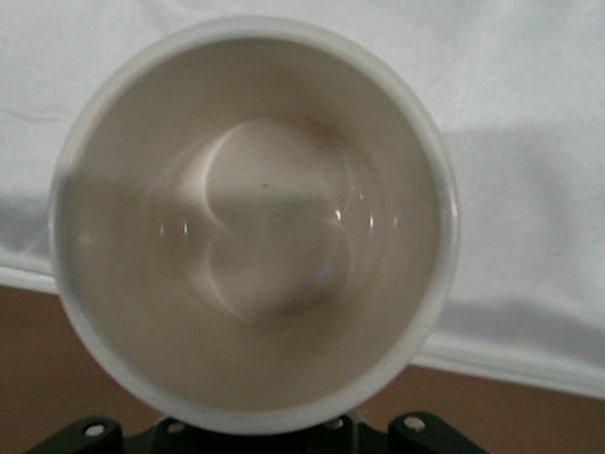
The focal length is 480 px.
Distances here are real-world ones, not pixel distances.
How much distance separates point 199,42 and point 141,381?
0.083m

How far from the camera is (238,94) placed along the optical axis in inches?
5.96

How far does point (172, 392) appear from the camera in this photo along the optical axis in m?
0.113

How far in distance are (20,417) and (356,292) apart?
0.864 feet

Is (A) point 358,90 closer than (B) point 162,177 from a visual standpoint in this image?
Yes

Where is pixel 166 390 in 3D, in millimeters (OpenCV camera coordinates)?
(-32, 38, 113)

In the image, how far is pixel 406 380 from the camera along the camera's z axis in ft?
0.907

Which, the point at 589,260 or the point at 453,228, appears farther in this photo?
the point at 589,260

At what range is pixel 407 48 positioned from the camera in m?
0.256

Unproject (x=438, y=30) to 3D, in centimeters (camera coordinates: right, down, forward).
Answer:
(7.3, -10.6, 25.3)

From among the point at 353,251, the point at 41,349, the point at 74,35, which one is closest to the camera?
the point at 353,251

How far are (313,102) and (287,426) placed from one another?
9.8 cm

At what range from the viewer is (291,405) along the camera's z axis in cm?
11.6

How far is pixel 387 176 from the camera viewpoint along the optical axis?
16.2 cm

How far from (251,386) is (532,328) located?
0.188 m

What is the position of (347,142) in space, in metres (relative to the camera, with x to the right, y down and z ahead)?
(0.016, -0.031, 0.173)

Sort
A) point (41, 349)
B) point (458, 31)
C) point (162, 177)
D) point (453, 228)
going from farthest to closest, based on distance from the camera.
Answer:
point (41, 349), point (458, 31), point (162, 177), point (453, 228)

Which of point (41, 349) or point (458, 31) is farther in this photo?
point (41, 349)

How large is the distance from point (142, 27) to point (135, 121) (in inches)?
6.78

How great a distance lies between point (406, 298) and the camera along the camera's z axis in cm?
13.5

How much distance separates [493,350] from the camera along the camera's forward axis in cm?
26.1

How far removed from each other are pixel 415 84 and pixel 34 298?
0.872 ft

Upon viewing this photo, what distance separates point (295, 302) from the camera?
183 millimetres
